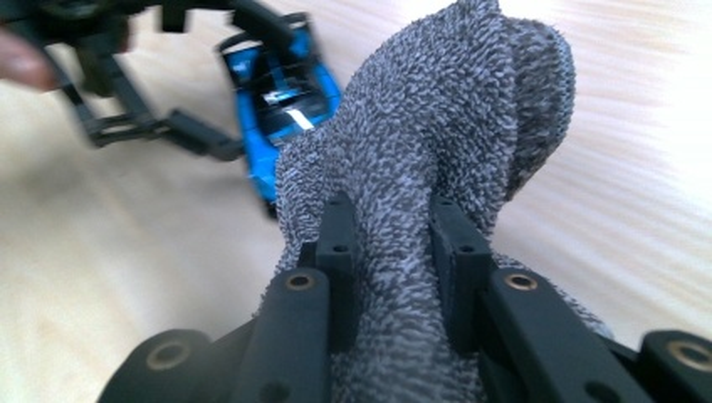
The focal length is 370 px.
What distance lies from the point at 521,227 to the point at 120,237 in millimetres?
221

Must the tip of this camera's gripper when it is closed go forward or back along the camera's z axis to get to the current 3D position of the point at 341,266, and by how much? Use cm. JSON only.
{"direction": "back", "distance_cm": 4.3}

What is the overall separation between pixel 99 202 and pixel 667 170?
318mm

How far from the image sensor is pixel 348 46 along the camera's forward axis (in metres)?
0.28

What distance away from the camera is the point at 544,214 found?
0.17m

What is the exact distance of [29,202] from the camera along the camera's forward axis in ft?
0.80

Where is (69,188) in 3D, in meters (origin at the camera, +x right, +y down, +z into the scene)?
(-0.193, -0.008, 0.245)

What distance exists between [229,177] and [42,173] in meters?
0.15

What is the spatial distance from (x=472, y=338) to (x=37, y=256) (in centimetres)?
25.9

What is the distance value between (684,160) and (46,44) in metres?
0.30

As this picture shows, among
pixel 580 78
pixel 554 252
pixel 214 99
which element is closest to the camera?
pixel 554 252

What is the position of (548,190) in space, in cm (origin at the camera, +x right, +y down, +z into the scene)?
(9.5, -0.5, 17.9)

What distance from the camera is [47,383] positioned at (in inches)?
6.78

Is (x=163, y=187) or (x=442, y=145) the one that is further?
(x=163, y=187)

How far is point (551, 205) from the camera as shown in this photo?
174 mm

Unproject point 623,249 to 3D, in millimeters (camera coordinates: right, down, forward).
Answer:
(116, 21, 157)

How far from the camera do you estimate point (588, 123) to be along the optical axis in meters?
0.20

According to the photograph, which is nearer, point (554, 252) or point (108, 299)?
point (554, 252)

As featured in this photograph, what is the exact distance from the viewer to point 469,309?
0.07 meters

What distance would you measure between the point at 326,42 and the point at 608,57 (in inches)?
7.49

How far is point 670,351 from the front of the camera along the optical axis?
0.05 m

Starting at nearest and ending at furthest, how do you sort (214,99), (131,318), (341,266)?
1. (341,266)
2. (131,318)
3. (214,99)

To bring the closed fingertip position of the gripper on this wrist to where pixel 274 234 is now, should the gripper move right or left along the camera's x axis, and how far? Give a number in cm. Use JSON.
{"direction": "left", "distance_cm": 5.2}

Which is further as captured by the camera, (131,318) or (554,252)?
(131,318)

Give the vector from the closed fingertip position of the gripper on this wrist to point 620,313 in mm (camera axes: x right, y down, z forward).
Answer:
(96, 38, 31)

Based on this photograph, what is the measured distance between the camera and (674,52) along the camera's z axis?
21.0cm

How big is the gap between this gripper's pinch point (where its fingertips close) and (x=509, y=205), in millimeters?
94
